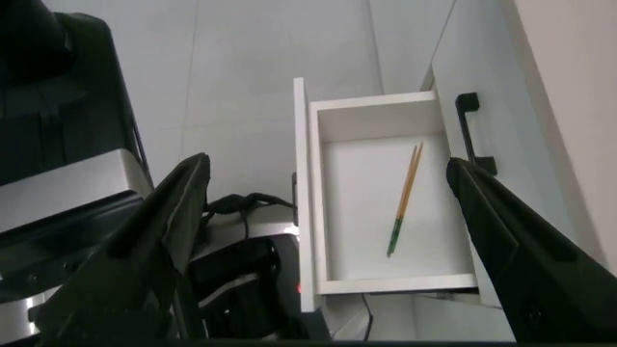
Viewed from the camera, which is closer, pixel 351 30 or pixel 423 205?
pixel 423 205

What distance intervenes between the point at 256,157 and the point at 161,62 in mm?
658

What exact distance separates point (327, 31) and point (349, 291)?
3.560ft

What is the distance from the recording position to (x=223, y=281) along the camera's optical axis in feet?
2.720

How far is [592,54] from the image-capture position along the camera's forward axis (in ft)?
0.829

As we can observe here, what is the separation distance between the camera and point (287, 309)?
30.75 inches

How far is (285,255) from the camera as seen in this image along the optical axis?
31.81 inches

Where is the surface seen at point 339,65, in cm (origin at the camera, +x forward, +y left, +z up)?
(121.2, -12.2, 40.5)

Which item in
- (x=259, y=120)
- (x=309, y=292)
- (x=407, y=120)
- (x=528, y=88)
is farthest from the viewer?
(x=259, y=120)

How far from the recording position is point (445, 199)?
0.627 metres

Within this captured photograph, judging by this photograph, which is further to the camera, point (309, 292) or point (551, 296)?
point (309, 292)

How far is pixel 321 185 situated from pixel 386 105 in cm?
18.0

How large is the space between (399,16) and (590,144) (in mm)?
606

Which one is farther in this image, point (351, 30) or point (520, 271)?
point (351, 30)

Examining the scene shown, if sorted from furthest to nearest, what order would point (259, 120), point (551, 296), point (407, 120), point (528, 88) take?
point (259, 120) > point (407, 120) > point (528, 88) > point (551, 296)

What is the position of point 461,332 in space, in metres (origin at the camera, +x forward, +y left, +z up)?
(0.502, -0.244, -0.256)

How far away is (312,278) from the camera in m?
0.457

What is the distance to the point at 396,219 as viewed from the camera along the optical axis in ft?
2.042

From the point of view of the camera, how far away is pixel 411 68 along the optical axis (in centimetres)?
65.5

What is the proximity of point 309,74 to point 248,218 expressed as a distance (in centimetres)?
64.4

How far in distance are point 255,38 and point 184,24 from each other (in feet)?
1.197

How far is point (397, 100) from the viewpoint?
0.553 metres

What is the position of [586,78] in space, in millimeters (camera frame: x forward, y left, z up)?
(245, -215, 72)
